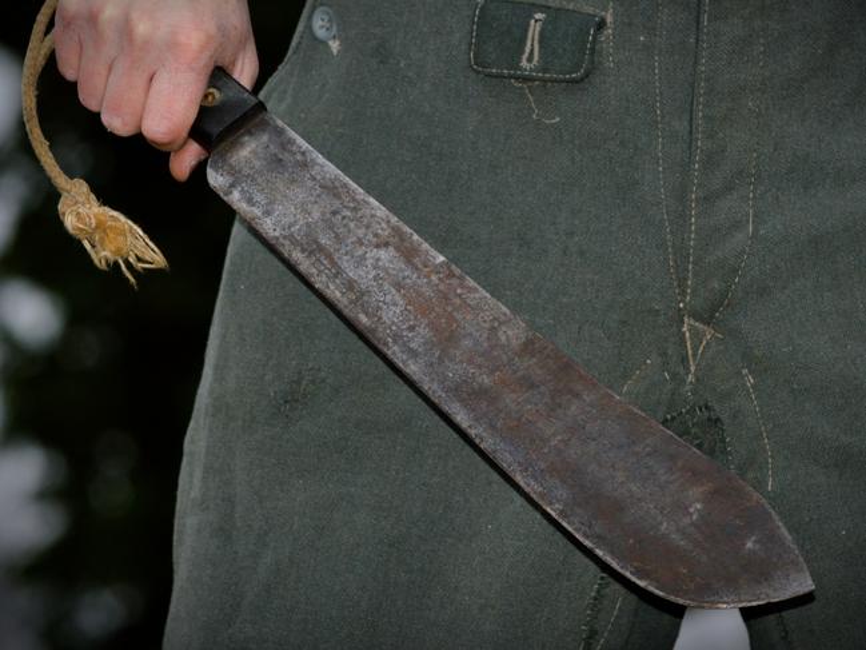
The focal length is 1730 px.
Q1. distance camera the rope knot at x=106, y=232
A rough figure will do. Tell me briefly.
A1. Depth: 920 mm.

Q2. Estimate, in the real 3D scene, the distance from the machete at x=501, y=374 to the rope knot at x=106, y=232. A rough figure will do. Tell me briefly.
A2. Straight line: 229 mm.

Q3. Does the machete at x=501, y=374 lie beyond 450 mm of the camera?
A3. Yep

